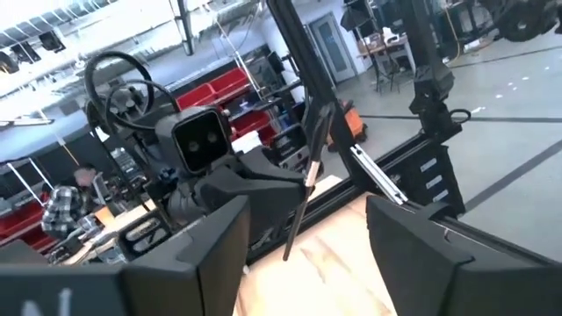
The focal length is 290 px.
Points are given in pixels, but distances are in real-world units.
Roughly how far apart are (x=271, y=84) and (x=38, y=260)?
11.077 feet

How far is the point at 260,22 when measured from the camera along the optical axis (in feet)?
14.87

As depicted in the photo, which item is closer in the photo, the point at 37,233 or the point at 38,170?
the point at 37,233

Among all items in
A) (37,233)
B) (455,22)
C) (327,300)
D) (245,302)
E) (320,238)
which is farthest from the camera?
(455,22)

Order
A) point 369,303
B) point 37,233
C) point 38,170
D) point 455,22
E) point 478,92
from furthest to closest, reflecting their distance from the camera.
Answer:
point 455,22, point 38,170, point 37,233, point 478,92, point 369,303

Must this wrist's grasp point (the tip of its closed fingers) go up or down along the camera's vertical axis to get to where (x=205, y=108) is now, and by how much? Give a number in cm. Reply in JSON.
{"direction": "up", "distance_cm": 6.3}

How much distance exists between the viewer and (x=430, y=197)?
647 mm

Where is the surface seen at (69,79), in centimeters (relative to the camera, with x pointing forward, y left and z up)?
(413.7, 313.8, 119.5)

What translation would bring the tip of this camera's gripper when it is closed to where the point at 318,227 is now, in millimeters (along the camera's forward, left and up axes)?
(477, -62, -119)

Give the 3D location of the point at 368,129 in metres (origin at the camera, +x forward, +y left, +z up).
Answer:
(3.396, -1.015, 0.373)

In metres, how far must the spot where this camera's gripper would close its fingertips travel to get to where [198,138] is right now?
0.15

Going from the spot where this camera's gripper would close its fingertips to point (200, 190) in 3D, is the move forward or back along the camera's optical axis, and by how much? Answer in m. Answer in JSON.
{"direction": "forward", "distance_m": 0.088}

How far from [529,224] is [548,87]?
184.4 centimetres

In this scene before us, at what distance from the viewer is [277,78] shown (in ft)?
14.10

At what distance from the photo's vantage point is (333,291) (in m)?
0.41

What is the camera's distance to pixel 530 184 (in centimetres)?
154.2

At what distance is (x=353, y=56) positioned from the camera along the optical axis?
4759 millimetres

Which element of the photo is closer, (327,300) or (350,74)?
(327,300)

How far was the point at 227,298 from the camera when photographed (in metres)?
0.08

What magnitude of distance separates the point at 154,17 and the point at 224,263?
4.72 m

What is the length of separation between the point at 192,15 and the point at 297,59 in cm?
452.7

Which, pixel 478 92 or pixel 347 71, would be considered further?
pixel 347 71

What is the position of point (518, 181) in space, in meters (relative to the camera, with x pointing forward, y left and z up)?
(1.609, -1.345, -0.117)

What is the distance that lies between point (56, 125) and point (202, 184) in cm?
516.7

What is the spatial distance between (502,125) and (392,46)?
2.52m

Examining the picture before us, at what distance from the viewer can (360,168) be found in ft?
1.98

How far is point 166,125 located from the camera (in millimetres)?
229
